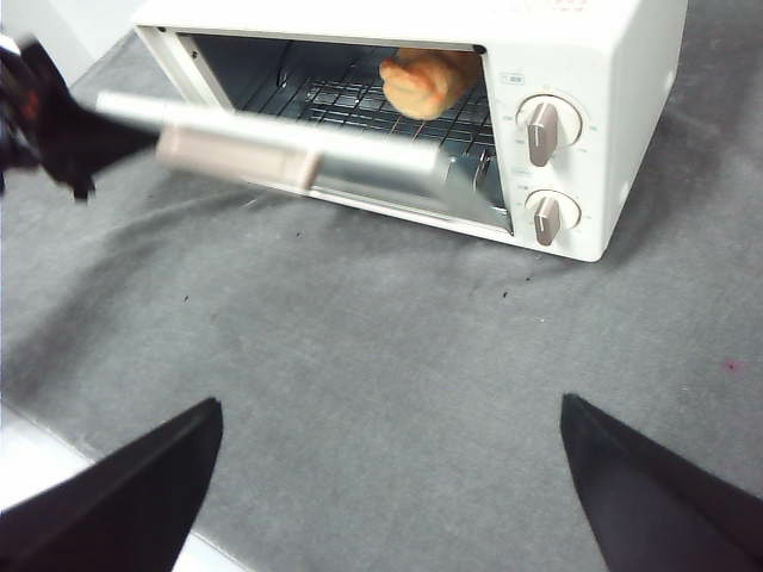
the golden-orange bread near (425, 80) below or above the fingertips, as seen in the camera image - above
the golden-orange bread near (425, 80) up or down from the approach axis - up
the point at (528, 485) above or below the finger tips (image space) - below
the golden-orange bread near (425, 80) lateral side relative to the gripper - right
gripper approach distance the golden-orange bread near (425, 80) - 0.308 m
